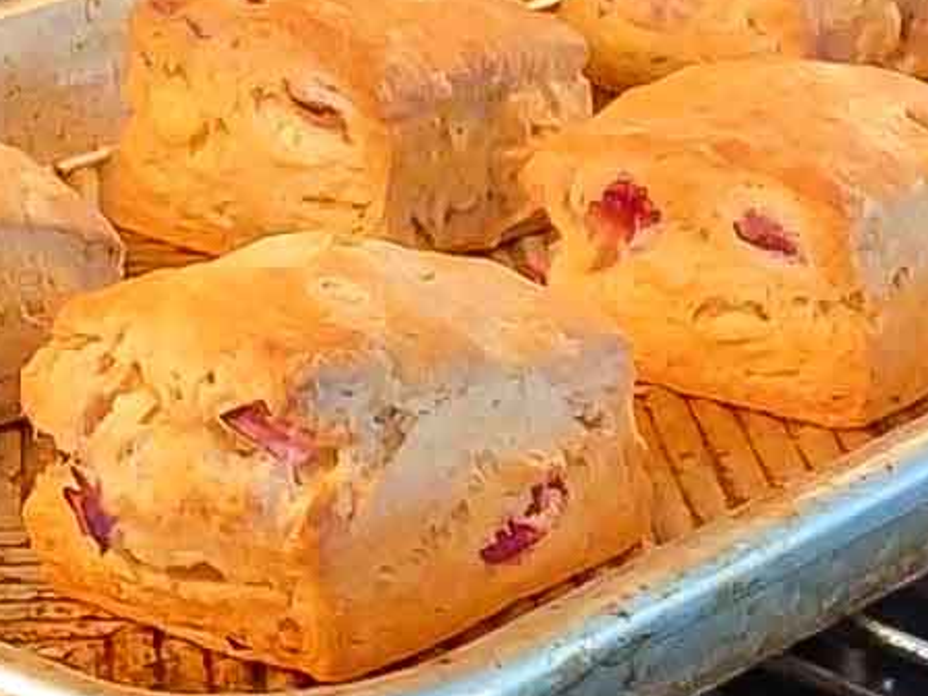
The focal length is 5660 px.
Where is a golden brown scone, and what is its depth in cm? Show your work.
Position in the image: (330, 448)
Opposite edges: (59, 456), (632, 442)
Size in the image = sqrt((632 - 59)^2 + (456 - 442)^2) = 573 px
Actual size ≈ 7.8 cm
Depth = focal length * actual size / size in the image = 5660 * 7.8 / 573 = 77.0 cm
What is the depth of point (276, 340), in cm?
76.8
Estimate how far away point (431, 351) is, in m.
0.77
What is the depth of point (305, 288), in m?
0.78
